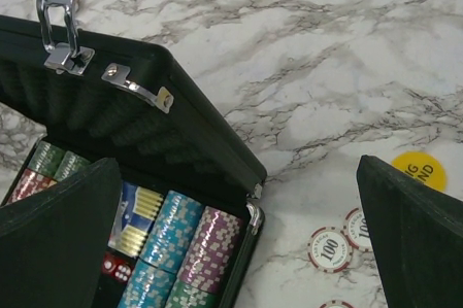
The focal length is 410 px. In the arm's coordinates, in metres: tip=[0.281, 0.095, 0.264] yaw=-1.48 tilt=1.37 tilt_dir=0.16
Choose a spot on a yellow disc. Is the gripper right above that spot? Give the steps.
Yellow disc: at (420, 165)
Going straight down, the gripper lands at: (334, 258)
Offset right in the picture ≈ 0.086 m
Offset up in the picture ≈ 0.075 m
Picture right, in the arm's axes = (cos(yaw), sin(yaw)) = (cos(-1.48), sin(-1.48)) = (0.091, -0.996)
Picture up, in the arm's axes = (-sin(yaw), cos(yaw)) = (0.996, 0.091)
Move = offset right × picture right + offset up × picture up = 0.086 × (0.091, -0.996) + 0.075 × (0.996, 0.091) = (0.083, -0.079) m
Target = tip + move = (0.281, 0.095) + (0.083, -0.079) = (0.364, 0.016) m
Distance to move = √(0.083² + (-0.079)²) = 0.115 m
Lined up (within 0.02 m)? 0.115 ≥ 0.02, so no
